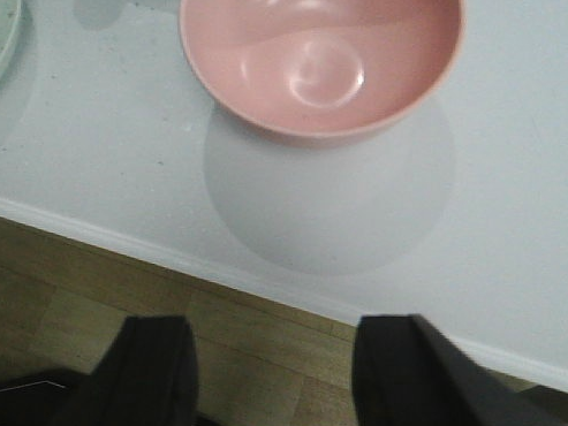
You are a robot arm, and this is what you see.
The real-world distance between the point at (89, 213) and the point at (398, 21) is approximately 19.8 centimeters.
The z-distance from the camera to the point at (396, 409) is 8.5 centimeters.
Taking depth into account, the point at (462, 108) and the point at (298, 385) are 79.2 centimeters apart.
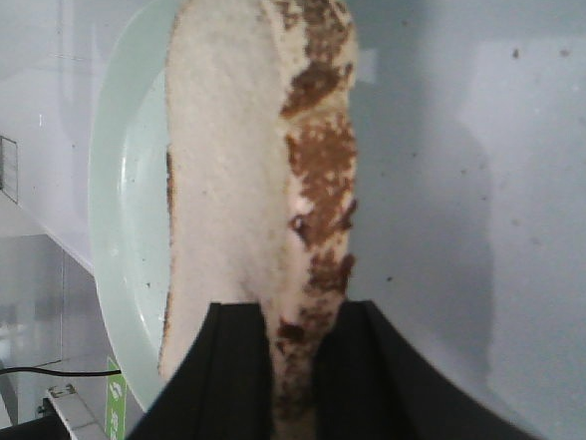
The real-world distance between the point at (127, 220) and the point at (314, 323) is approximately 20.6 centimeters.
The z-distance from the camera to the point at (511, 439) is 7.7 centimeters.
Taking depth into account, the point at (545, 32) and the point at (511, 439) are 8.4 centimeters apart.
